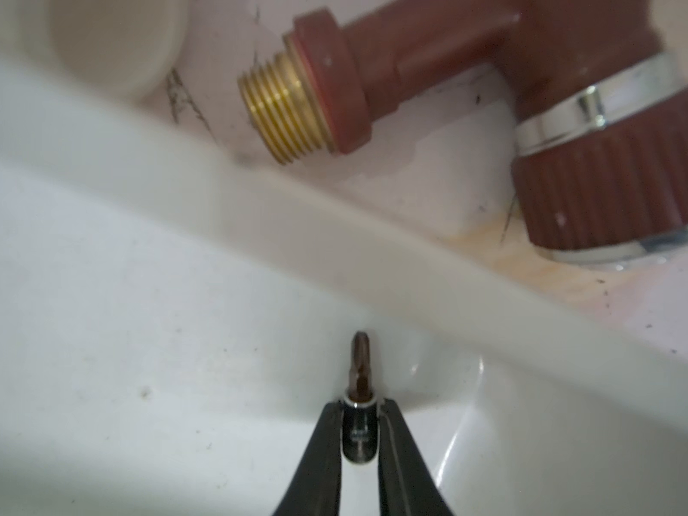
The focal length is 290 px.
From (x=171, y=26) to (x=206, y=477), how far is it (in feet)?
0.42

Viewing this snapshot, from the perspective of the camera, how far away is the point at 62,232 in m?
0.08

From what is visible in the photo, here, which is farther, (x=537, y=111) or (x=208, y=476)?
(x=208, y=476)

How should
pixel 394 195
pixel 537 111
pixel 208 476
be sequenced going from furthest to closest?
pixel 208 476 → pixel 394 195 → pixel 537 111

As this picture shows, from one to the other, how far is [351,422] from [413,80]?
0.09m

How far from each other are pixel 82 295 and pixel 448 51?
0.11m

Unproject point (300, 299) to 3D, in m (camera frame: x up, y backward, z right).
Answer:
(-0.012, -0.090, -0.013)

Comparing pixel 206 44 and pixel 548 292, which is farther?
pixel 548 292

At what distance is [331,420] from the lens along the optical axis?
8.5 centimetres

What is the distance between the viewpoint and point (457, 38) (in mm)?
58

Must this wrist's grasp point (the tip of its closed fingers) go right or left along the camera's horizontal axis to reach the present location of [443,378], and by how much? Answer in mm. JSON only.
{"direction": "right", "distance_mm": 29}

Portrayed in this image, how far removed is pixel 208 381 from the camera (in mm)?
97

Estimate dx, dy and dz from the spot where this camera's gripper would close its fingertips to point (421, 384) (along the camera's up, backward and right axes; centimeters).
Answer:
(0.8, -0.3, 2.2)

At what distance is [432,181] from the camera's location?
8.2 cm

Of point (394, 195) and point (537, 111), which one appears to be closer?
point (537, 111)

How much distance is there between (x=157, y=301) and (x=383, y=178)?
0.246 feet

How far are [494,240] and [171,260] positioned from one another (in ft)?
0.32

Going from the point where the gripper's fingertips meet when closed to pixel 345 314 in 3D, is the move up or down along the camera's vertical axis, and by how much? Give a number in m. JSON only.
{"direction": "up", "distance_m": 0.032}

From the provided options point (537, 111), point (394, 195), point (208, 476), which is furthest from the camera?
point (208, 476)

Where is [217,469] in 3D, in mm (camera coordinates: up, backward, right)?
(-70, -106, -45)

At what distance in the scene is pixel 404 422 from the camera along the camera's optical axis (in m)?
0.08

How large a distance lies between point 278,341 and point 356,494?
67 mm

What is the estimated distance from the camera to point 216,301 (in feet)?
0.29

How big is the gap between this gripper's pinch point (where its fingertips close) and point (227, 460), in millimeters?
50

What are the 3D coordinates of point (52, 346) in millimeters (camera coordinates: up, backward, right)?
(-25, -92, -87)

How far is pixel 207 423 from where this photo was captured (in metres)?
0.10

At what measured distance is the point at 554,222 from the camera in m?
0.06
